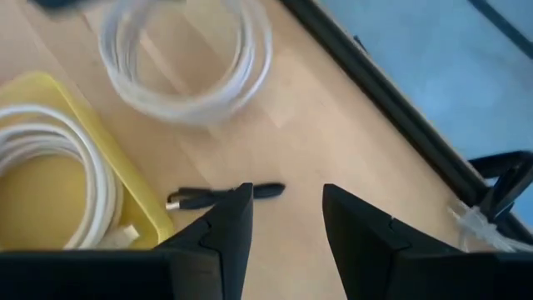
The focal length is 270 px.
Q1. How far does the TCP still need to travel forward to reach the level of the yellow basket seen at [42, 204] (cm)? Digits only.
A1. 13.1

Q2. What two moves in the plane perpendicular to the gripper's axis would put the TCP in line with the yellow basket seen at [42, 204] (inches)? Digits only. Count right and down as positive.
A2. (-9.1, 3.5)

